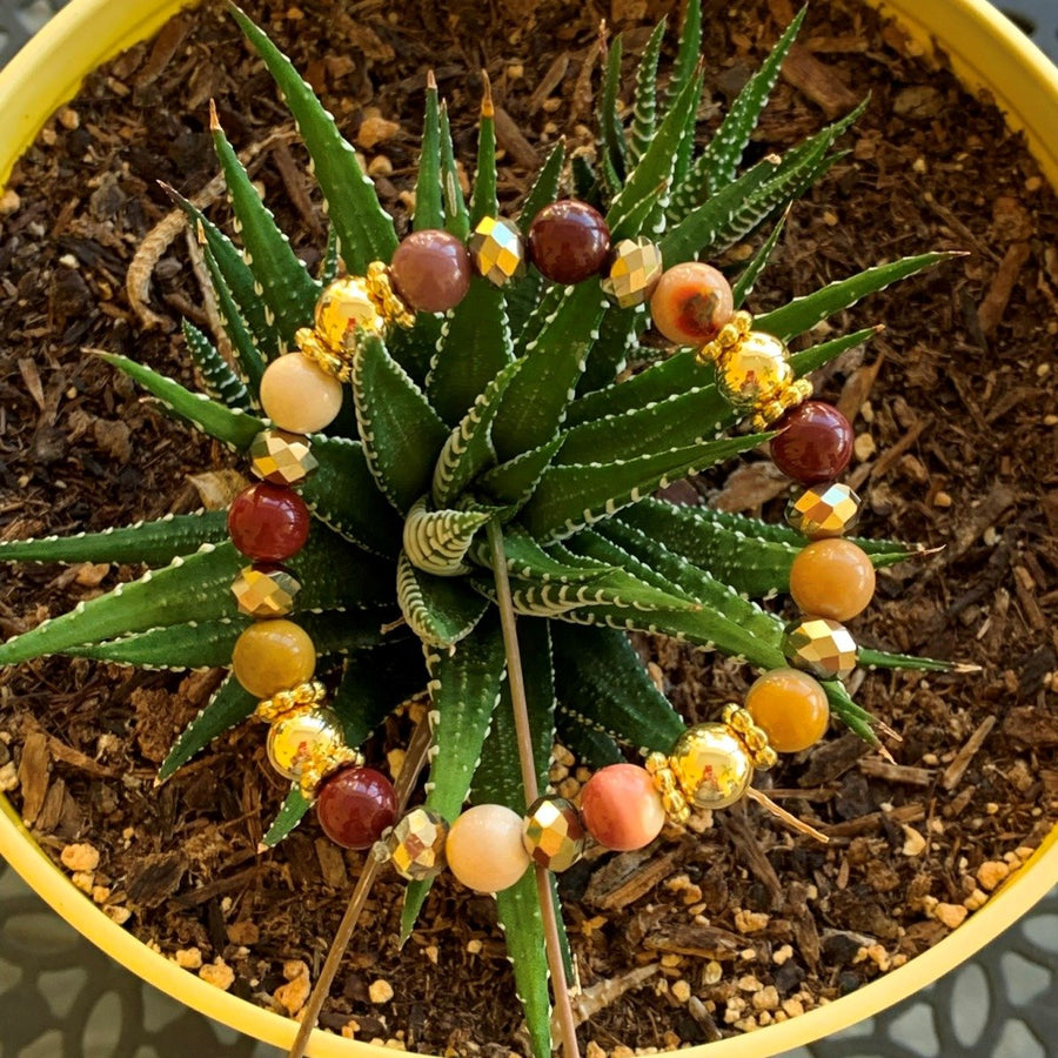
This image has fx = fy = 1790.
**Question:** How much distance lies between the cream colored bead near (487, 848) and the orange-brown bead near (832, 580), point to point?
a) 2.1 centimetres
b) 4.2 centimetres
**Answer:** b)

**Question:** Exceeds 10 centimetres in width: the beaded bracelet?
a) No
b) Yes
**Answer:** a)

